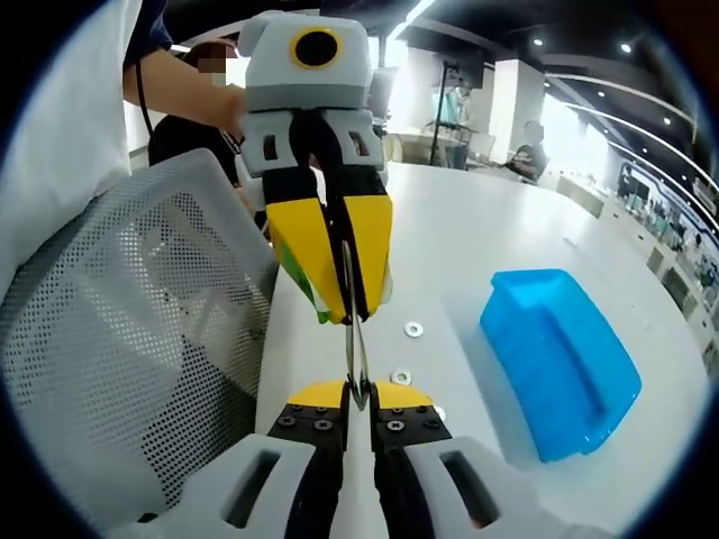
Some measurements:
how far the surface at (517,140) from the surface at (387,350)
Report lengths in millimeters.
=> 4400
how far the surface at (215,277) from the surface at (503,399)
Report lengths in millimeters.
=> 269
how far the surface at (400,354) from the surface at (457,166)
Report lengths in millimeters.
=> 2493
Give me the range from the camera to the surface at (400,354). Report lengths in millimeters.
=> 178
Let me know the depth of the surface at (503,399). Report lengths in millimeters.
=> 142
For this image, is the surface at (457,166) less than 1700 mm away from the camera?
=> no
